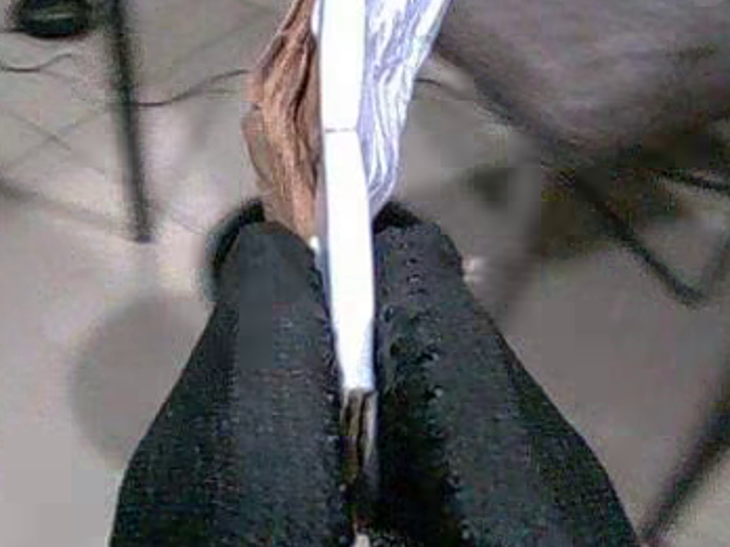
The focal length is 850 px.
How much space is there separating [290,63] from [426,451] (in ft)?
0.215

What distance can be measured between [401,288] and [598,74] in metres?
0.764

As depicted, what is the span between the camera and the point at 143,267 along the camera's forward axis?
3.609ft

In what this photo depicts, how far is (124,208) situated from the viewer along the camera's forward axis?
117.2 centimetres

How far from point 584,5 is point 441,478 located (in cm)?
88.0

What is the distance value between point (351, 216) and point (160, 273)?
1046 mm

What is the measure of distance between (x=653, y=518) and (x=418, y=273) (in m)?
0.909

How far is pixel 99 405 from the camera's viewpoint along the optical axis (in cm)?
95.7

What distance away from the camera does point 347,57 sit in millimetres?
104

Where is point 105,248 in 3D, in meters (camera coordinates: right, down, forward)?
(-0.346, -0.034, 1.116)

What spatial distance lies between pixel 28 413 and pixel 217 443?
3.153 ft

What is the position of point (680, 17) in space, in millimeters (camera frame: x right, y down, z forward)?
(316, -258, 874)

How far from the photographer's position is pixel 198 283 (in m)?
1.091

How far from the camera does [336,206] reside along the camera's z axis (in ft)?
0.283

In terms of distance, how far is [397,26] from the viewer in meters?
0.124

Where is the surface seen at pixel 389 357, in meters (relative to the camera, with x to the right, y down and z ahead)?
(0.002, 0.007, 0.073)

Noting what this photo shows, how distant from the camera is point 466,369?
0.070 meters

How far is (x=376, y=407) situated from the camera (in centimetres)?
7.3
